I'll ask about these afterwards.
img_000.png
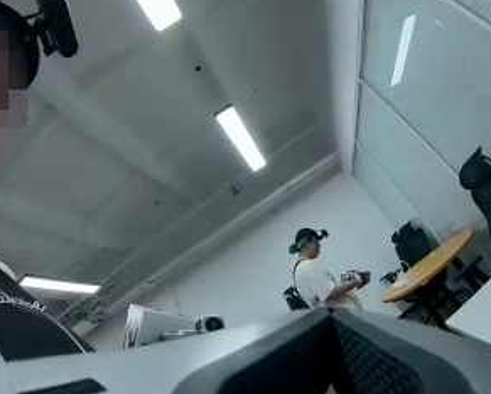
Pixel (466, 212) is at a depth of 1.6 metres.
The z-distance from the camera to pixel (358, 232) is 3.9 metres.
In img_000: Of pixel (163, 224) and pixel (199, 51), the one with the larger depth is pixel (163, 224).
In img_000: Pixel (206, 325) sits 0.3 metres from the camera.
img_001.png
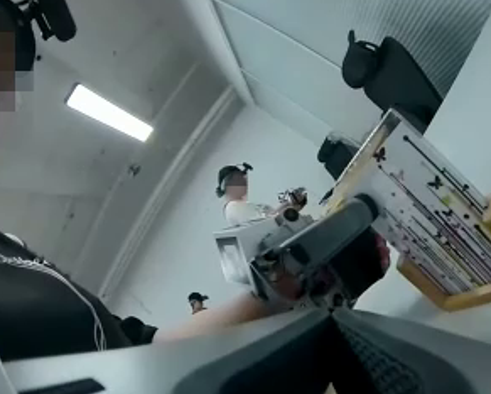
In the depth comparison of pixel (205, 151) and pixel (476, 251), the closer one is pixel (476, 251).
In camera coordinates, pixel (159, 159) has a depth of 4.2 metres.
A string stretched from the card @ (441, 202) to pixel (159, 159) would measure 4.3 metres.
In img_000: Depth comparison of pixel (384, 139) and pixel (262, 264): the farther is pixel (262, 264).
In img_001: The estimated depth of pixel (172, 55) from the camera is 3.5 metres.
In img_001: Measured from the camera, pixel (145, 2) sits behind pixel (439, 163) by 2.5 metres.
